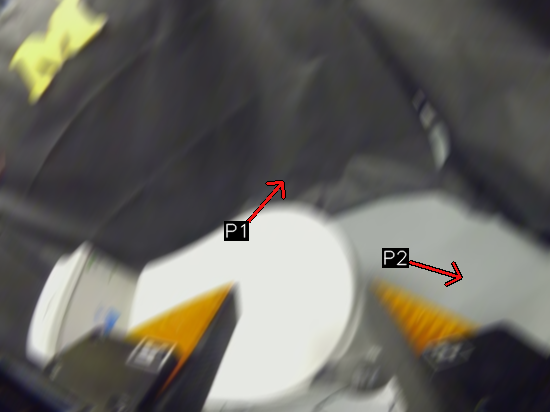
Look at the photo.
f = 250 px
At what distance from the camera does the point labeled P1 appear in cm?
Somewhere near 110.3 cm.
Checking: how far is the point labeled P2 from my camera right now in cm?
Somewhere near 52.6 cm.
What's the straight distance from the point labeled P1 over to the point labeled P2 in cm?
Around 82.1 cm, point to point.
